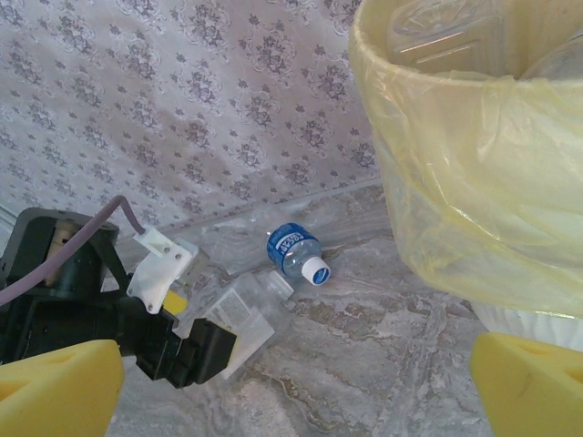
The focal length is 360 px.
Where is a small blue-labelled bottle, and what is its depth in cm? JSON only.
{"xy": [293, 250], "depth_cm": 45.9}
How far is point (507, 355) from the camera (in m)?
0.079
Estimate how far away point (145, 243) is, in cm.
35.3
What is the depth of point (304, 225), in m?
0.561
